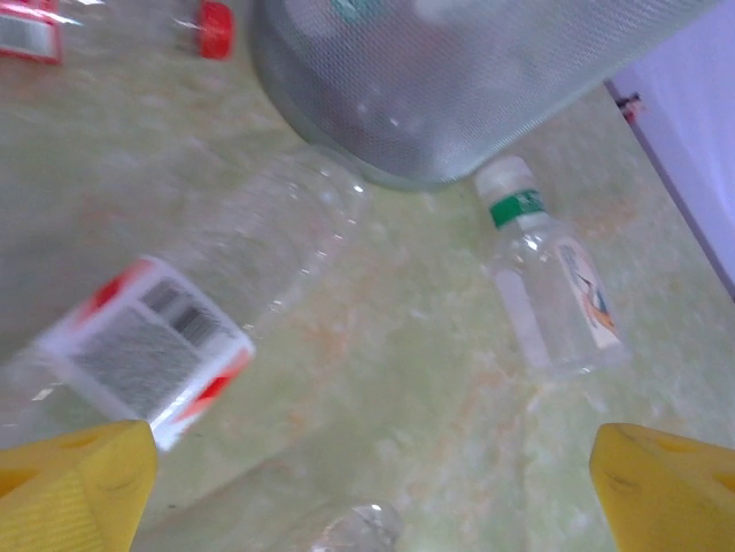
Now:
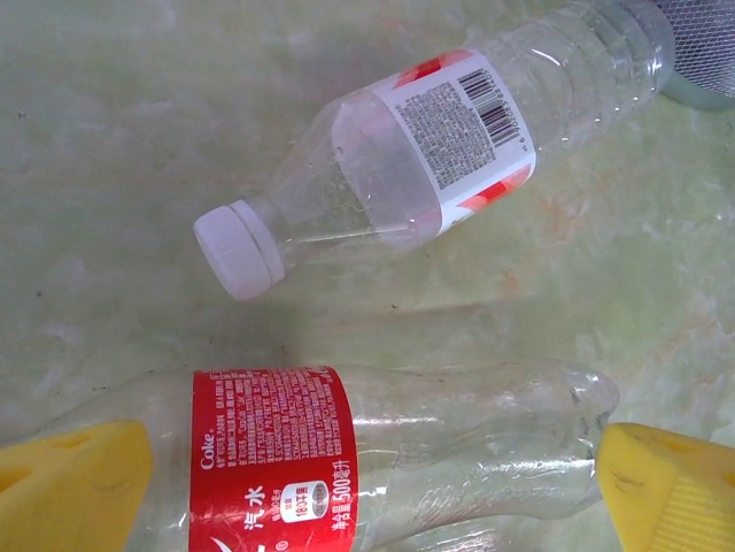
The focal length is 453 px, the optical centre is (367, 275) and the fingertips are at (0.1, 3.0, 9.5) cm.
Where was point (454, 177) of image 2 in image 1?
[156, 401]
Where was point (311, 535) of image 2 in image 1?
out of view
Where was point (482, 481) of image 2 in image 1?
out of view
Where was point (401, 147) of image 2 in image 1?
[86, 396]
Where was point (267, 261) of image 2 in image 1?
out of view
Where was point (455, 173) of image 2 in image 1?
[156, 396]
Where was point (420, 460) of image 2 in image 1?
out of view
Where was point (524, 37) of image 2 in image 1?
[208, 226]
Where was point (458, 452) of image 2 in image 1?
out of view
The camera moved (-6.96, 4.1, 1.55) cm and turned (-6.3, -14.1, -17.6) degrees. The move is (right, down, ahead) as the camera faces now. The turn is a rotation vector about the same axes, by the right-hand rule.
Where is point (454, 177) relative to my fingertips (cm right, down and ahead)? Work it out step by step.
Match in image 1: (156, 401)
Lens distortion: small
Without the rotation = (156, 401) rotated by (6.3, 14.1, 17.6) degrees = (263, 295)
Disparity in x = 263 - 454 = -191 px
Pixels from centre = 263 - 367 = -104 px
Depth = (focal length * move right - pixels from centre * move ahead) / disparity = (453 * (-6.96) - (-104) * 1.55) / (-191) = (-3152.88 - (-161.2)) / (-191) = -2991.68 / (-191) = 15.7 cm
Right of the camera = (x - centre x) * depth / focal length = (454 - 367) * 15.7 / 453 = 3.0 cm
Down from the camera = (y - centre y) * depth / focal length = (177 - 275) * 15.7 / 453 = -3.4 cm
Offset = (right, down, depth) - fingertips = (3.0, -3.4, 15.7) - (0.1, 3.0, 9.5) = (2.9, -6.4, 6.2) cm
If I closed now, would that point be between the fingertips? no
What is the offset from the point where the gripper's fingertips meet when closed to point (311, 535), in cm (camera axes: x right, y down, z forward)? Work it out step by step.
Match in image 1: out of view, so can't triangulate
Depth by eye ~ 12.4 cm
Right of the camera = (x - centre x) * depth / focal length = (311 - 367) * 12.4 / 453 = -1.5 cm
Down from the camera = (y - centre y) * depth / focal length = (535 - 275) * 12.4 / 453 = 7.1 cm
Offset = (right, down, depth) - fingertips = (-1.5, 7.1, 12.4) - (0.1, 3.0, 9.5) = (-1.6, 4.1, 2.9) cm
If I closed now, would that point be between the fingertips? no
